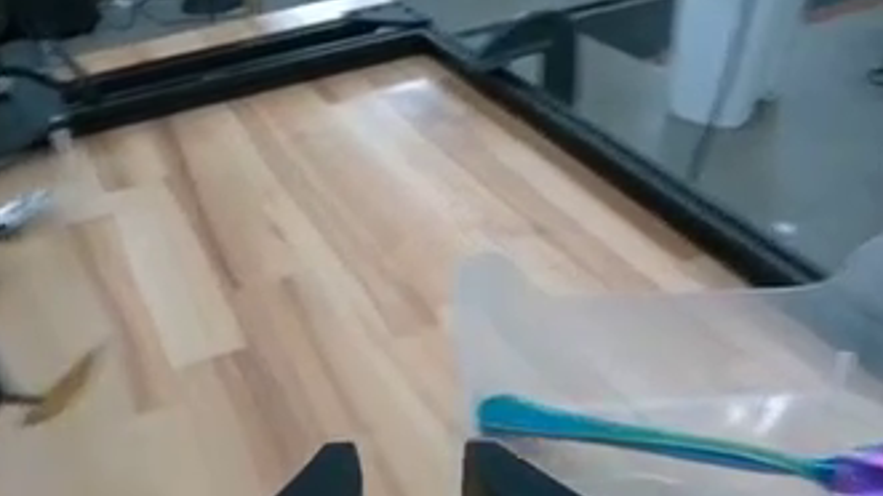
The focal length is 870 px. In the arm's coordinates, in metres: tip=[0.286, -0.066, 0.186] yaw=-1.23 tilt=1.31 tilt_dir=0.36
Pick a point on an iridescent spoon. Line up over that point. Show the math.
Iridescent spoon: at (774, 460)
Where the gripper would land: below the picture
Error right in the picture ≈ 0.138 m
Error up in the picture ≈ 0.153 m
Picture right, in the arm's axes = (cos(yaw), sin(yaw)) = (cos(-1.23), sin(-1.23)) = (0.334, -0.942)
Picture up, in the arm's axes = (-sin(yaw), cos(yaw)) = (0.942, 0.334)
Move = error right × picture right + error up × picture up = 0.138 × (0.334, -0.942) + 0.153 × (0.942, 0.334) = (0.190, -0.079) m
Goal = tip + move = (0.286, -0.066) + (0.190, -0.079) = (0.476, -0.145) m
Distance to move = √(0.190² + (-0.079)²) = 0.206 m
Already lined up (within 0.02 m)? 0.206 ≥ 0.02, so no
